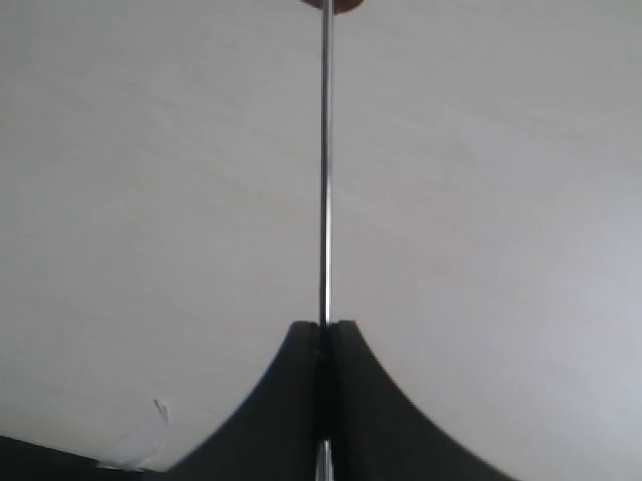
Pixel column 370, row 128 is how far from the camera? 29.2 cm
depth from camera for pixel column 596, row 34 30.8 cm
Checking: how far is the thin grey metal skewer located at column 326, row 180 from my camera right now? 28.9 cm
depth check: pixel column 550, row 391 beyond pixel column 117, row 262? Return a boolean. true
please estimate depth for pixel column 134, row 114 27.4 cm
